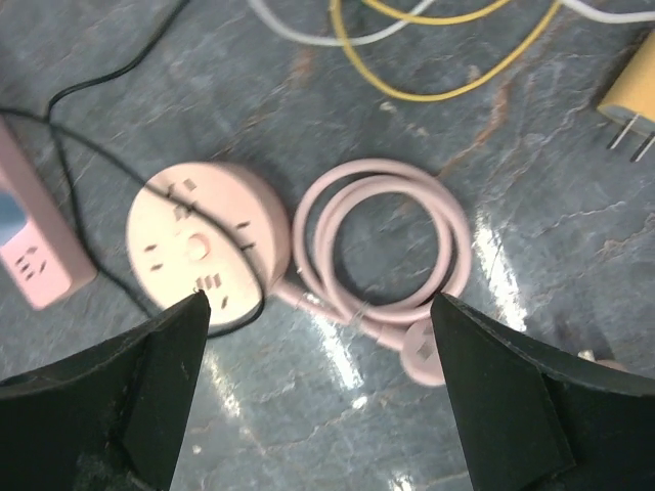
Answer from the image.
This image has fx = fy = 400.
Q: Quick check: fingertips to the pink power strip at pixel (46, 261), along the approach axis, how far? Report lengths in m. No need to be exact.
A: 0.09 m
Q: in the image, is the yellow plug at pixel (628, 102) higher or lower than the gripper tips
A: higher
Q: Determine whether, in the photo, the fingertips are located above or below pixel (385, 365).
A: above
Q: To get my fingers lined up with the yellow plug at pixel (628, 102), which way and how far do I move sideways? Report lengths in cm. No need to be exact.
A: 14 cm to the right
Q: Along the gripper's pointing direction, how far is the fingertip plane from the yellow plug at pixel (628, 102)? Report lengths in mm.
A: 84 mm
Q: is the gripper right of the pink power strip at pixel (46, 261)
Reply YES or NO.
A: YES
